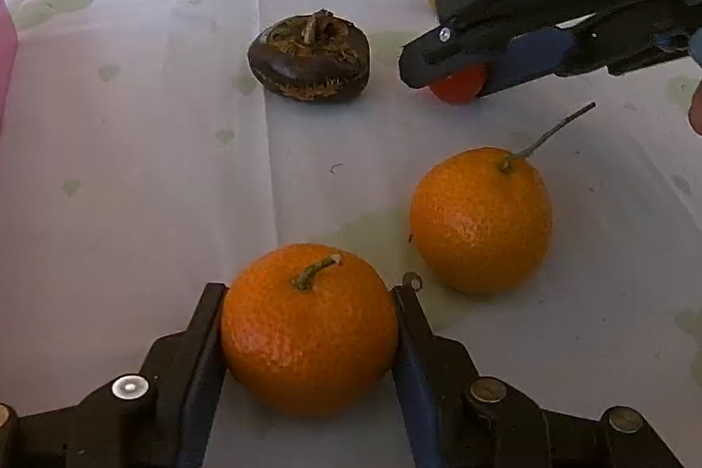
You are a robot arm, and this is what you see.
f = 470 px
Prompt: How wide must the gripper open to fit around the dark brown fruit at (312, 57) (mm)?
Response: 49mm.

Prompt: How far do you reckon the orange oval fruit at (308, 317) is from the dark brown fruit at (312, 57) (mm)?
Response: 113mm.

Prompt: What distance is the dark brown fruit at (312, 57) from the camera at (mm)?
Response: 175mm.

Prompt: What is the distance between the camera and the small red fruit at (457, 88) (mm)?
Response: 182mm.

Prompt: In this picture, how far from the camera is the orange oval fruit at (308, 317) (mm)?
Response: 88mm.

